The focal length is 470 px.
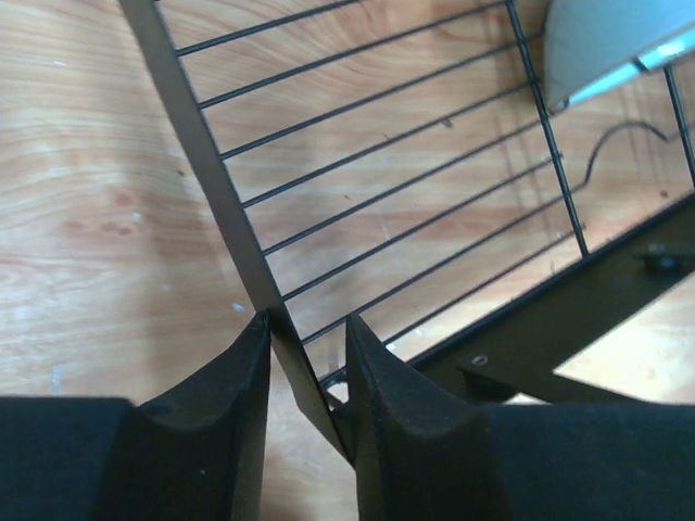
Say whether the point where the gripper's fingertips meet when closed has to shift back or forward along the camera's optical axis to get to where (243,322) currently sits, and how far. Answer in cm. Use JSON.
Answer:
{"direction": "forward", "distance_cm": 3.5}

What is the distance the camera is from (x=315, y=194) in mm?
195

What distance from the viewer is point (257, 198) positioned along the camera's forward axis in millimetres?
184

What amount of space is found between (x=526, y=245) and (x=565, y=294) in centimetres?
4.6

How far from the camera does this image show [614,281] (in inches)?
8.00

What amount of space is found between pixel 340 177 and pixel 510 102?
102 millimetres

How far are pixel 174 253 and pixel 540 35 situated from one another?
20.9 centimetres

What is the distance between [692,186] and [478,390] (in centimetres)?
23.5

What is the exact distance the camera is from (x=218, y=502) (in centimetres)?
6.5

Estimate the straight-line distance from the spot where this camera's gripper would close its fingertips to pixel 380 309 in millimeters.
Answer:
67

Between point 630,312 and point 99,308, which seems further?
point 630,312

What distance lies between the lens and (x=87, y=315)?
0.159m

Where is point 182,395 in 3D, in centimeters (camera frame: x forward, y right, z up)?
(8.1, -2.9, -2.4)

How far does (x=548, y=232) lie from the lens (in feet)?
0.825

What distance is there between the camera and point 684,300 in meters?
0.304

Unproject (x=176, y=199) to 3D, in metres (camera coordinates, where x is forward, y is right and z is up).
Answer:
(0.171, -0.064, 0.023)

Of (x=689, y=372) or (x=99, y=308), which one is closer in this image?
(x=99, y=308)

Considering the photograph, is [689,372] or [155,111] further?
[689,372]

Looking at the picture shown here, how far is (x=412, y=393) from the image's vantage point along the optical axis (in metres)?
0.087

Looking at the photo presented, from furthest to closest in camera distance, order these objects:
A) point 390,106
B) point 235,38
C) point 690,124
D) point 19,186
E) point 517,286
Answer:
point 690,124, point 517,286, point 390,106, point 235,38, point 19,186

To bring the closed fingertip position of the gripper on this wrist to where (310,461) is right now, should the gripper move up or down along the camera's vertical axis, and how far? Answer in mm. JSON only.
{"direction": "down", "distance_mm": 66}

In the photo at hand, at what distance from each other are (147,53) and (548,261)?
211 millimetres

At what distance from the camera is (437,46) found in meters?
0.218

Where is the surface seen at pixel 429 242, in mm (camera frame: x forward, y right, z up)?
(220, 37, 8)

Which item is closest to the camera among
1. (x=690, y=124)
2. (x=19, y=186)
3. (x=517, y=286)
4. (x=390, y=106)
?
(x=19, y=186)

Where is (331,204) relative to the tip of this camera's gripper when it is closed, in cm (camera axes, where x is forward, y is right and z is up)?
(4.9, 0.5, 4.4)

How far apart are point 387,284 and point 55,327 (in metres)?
0.132
